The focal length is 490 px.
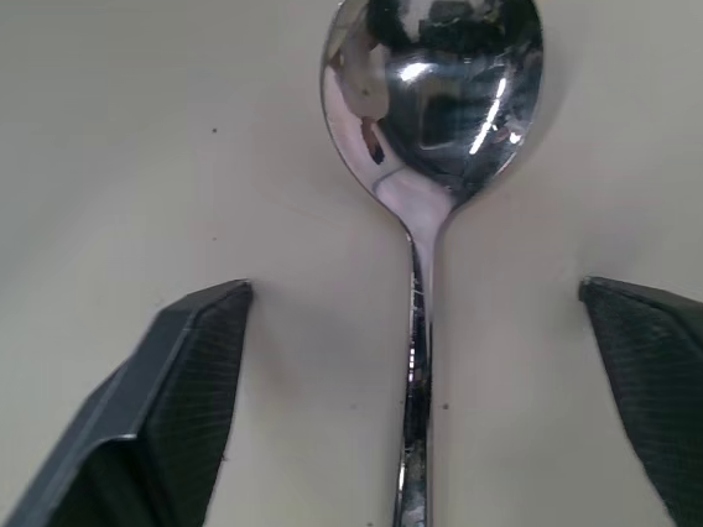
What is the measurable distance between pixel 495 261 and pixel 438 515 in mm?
52

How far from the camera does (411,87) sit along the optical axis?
3.63 inches

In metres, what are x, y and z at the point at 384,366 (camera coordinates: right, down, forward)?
(0.007, 0.021, 0.101)

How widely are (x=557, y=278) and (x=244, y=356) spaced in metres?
0.07

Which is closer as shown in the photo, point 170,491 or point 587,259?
point 170,491

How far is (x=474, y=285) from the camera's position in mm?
102

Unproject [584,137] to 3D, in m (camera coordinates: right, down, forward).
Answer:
(0.050, -0.027, 0.105)

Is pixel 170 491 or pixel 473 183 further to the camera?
pixel 473 183

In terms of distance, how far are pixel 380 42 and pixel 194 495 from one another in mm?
83

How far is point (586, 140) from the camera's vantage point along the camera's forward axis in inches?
4.15

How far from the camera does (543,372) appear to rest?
0.332ft

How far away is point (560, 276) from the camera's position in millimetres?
103

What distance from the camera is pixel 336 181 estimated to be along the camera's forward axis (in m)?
0.11

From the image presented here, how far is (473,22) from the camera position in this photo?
9.1 cm

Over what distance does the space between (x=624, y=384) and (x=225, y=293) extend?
0.07m

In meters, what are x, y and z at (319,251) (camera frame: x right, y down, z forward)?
(-0.007, -0.003, 0.104)

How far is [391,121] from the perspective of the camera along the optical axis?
0.09 meters

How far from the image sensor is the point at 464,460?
0.323 ft

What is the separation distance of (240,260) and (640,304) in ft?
0.25
